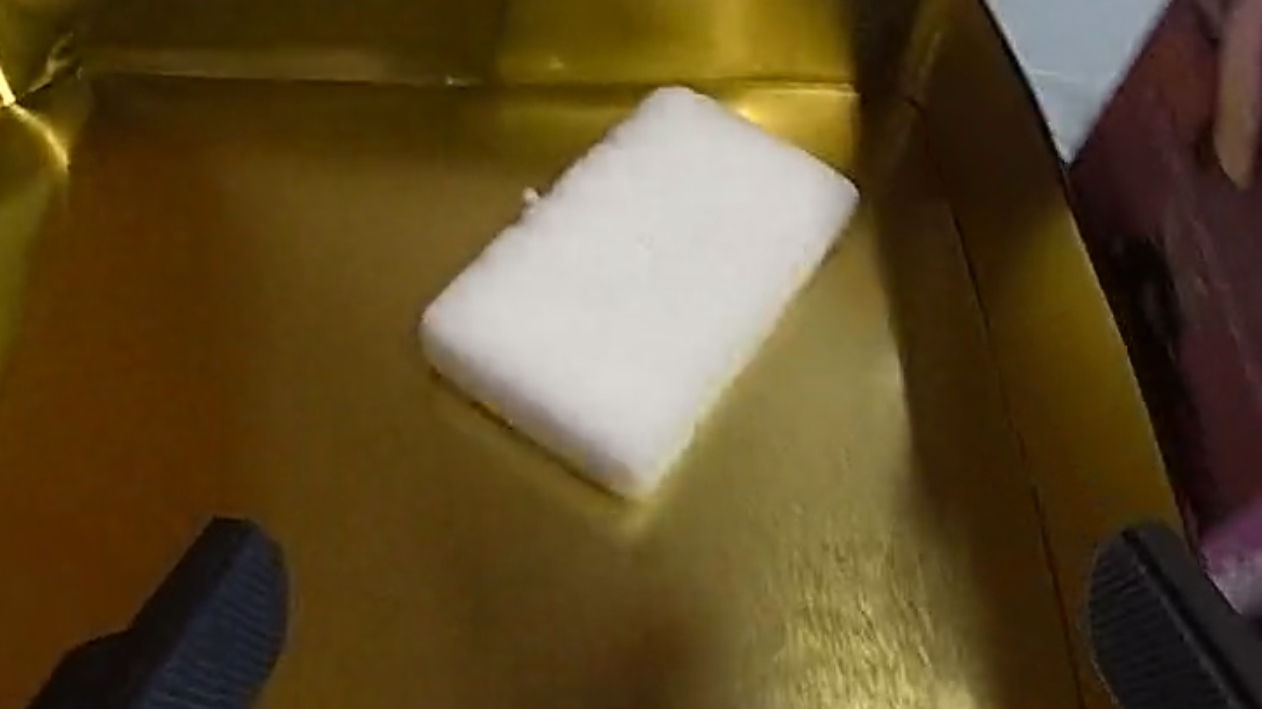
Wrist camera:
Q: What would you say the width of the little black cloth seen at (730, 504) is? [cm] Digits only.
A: no little black cloth in view
